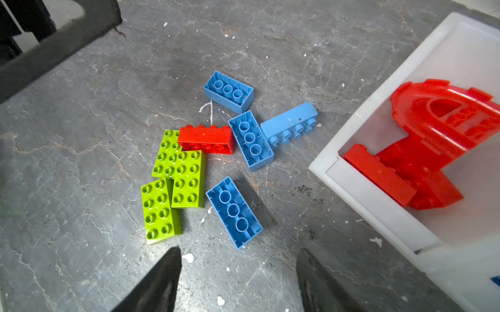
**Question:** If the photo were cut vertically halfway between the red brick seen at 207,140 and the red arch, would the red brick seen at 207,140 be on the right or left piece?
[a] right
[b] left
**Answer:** b

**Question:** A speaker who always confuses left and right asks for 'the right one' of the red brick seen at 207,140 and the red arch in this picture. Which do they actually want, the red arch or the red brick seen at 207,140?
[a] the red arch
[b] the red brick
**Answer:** b

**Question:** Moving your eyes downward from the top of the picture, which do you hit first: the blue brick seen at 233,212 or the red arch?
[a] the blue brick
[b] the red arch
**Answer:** b

